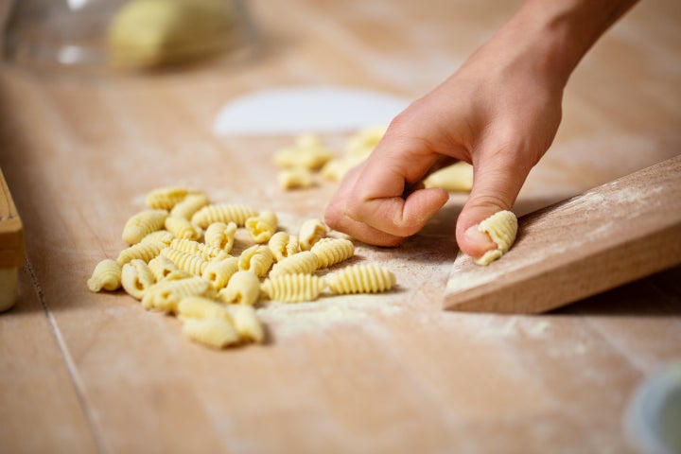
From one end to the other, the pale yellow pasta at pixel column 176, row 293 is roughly 0.03 metres.
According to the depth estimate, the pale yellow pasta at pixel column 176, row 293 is 0.50 metres from the camera.
